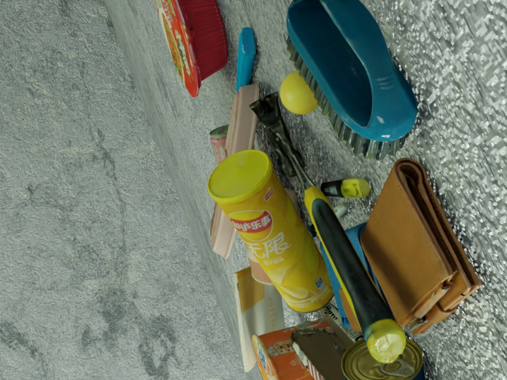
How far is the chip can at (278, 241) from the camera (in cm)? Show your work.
Opposite edges: (228, 156), (312, 312)
True size across the line of sight: about 19.9 cm
Size in pixels = sqrt((312 - 228)^2 + (312 - 156)^2) = 177 px
Focal length: about 600 px
Depth = focal length * true size / size in pixels = 600 * 19.9 / 177 = 67.5 cm
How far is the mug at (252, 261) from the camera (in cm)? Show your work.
Opposite edges: (289, 188), (256, 281)
True size across the line of sight: about 13.4 cm
Size in pixels = sqrt((289 - 256)^2 + (281 - 188)^2) = 99 px
Depth = focal length * true size / size in pixels = 600 * 13.4 / 99 = 81.2 cm
